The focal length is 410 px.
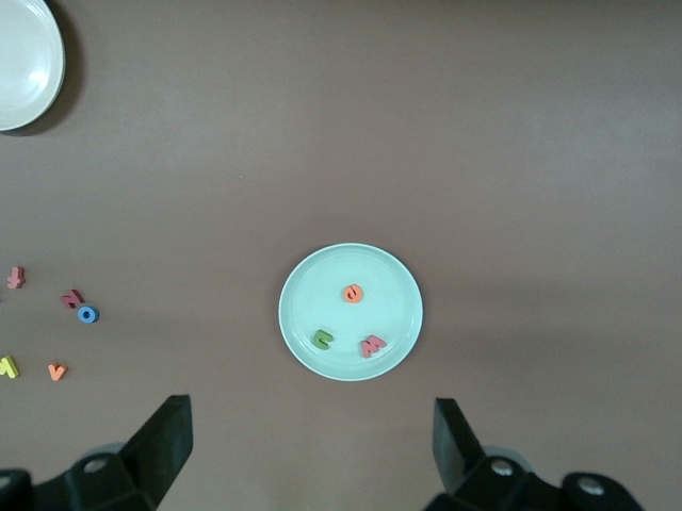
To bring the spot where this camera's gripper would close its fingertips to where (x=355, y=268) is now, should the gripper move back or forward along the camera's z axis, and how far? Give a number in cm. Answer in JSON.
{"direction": "forward", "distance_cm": 41.1}

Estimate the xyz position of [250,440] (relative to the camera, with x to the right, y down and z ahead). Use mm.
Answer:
(-143, 284, 635)

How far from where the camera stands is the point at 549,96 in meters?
0.537

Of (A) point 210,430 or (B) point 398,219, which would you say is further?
(A) point 210,430

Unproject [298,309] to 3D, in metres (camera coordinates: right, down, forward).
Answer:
(-0.063, 0.074, 0.587)

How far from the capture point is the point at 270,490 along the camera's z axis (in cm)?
65.0

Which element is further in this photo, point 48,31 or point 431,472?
point 431,472

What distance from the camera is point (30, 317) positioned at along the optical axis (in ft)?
1.993

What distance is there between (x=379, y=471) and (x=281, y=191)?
0.453 meters

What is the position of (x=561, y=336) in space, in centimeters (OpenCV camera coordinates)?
(31.5, 11.6, 59.4)

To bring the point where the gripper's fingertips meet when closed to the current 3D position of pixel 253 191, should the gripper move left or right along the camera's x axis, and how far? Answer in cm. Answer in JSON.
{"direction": "left", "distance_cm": 11.4}

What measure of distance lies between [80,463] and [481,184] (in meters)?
0.542

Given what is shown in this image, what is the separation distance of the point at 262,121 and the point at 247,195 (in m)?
0.101

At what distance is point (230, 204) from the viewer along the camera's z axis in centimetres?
57.2

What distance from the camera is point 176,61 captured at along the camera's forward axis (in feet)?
1.773

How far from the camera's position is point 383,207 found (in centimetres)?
56.7

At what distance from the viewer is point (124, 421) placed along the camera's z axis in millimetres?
634

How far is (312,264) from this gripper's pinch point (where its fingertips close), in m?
0.412

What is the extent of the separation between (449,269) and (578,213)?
0.191 metres

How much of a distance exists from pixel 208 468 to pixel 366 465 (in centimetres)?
24.9

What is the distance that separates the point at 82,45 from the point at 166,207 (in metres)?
0.234

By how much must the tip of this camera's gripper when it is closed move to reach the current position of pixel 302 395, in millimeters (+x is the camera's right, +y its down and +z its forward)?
(-52, 149, 456)

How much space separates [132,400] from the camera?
24.73 inches

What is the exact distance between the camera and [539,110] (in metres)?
0.541
